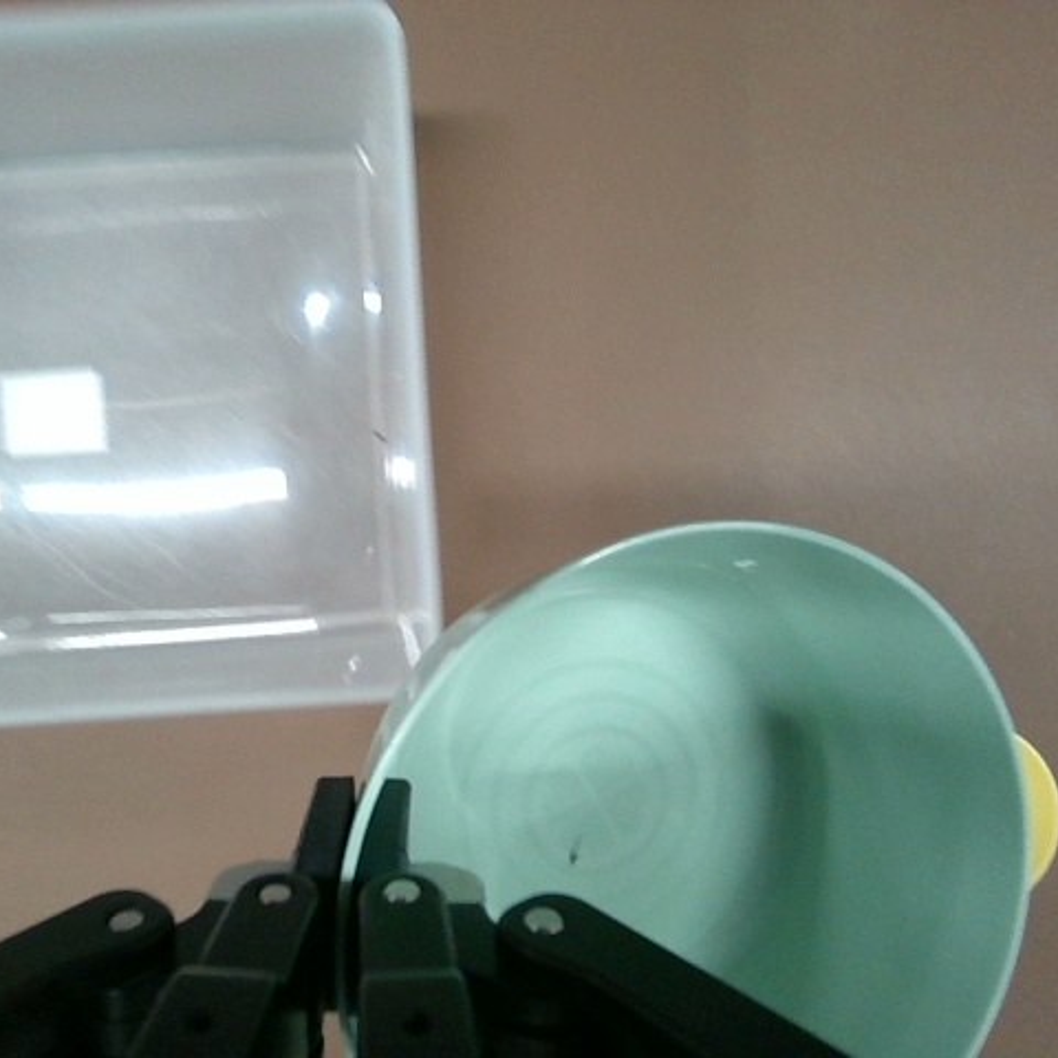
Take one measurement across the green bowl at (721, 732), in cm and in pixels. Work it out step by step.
Physical size ≈ 10.9 cm
Edge pixels: (433, 650), (1029, 863)
Size in the image = sqrt((1029 - 433)^2 + (863 - 650)^2) = 633 px
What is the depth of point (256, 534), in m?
0.392
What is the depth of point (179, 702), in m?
0.298
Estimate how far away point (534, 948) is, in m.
0.104
